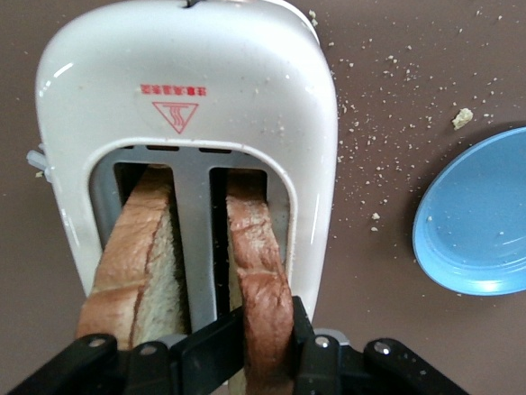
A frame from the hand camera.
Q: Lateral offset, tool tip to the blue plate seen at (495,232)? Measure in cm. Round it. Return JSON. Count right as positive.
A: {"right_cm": 22}
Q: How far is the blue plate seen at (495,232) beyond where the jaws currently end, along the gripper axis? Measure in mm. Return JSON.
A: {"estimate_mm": 198}
